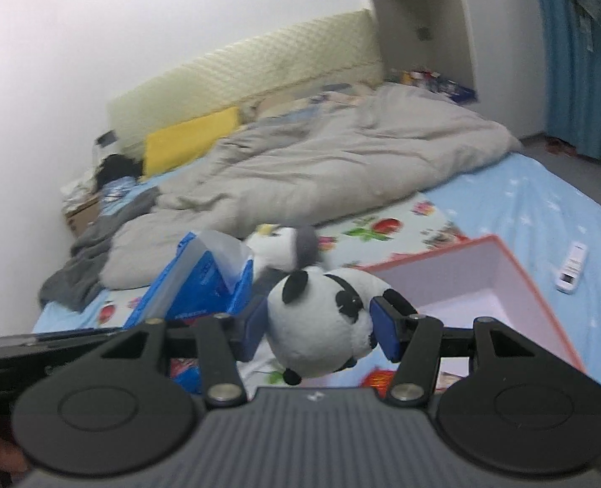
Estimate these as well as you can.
I need the actual distance from the surface at (74, 232) to the pink box at (480, 279), not the on-screen one. A rough figure will do.
Answer:
2.2 meters
quick q: the surface at (536, 64) under 0.6 meters from the cam?
Answer:
no
Can you see the panda plush?
Answer:
yes
Compute the depth of the surface at (237, 69) in camera coordinates. A rough figure will do.
Answer:
1.7 meters
